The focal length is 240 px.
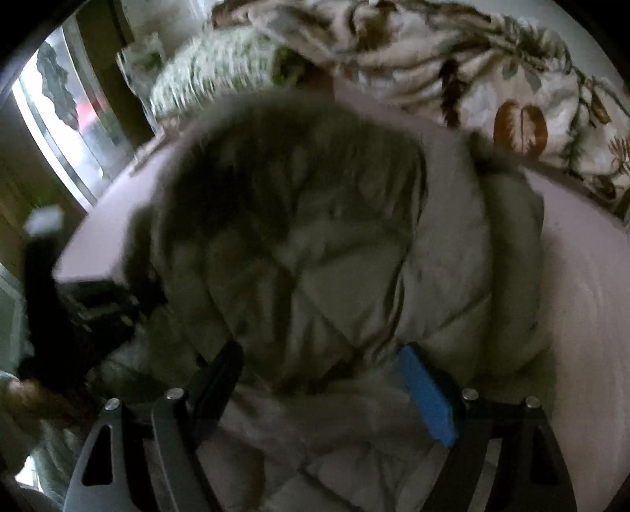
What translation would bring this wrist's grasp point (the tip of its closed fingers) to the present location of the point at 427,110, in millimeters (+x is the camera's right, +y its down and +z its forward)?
(198, -339, 202)

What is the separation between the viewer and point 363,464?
0.116m

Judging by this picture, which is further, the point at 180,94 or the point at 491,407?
the point at 180,94

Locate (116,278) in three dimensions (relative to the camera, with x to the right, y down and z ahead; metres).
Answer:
(-0.196, 0.003, 0.175)

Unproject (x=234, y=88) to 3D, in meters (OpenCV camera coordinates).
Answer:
(-0.176, -0.395, 0.371)

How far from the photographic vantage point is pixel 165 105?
0.439 m

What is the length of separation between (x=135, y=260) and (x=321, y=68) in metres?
0.459

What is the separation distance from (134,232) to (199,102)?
463mm

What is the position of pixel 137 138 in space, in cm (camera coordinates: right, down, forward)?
(-79.7, -60.8, 70.8)

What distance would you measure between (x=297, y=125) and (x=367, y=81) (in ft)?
1.042

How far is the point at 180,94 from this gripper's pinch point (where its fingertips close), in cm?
66.6

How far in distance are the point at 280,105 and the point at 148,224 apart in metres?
0.164

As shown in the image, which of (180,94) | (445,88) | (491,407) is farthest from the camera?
(180,94)

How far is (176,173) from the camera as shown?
0.126m

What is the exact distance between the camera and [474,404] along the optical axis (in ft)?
0.200

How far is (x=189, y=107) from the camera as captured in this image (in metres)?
0.442

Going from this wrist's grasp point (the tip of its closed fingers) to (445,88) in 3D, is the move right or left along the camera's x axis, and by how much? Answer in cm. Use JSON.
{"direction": "right", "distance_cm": 22.0}

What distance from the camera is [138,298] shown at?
0.552 feet

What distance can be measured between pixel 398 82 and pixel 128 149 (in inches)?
42.06

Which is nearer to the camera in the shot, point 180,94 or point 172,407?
point 172,407

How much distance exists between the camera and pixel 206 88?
0.380 m

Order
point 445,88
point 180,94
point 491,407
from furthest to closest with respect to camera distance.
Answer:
point 180,94
point 445,88
point 491,407

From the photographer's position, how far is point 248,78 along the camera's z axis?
0.342 meters

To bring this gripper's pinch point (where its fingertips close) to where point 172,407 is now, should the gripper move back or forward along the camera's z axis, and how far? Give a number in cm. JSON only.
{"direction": "back", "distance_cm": 7.1}

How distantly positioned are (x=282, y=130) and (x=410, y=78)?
33.3 centimetres

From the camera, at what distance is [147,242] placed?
7.40 inches
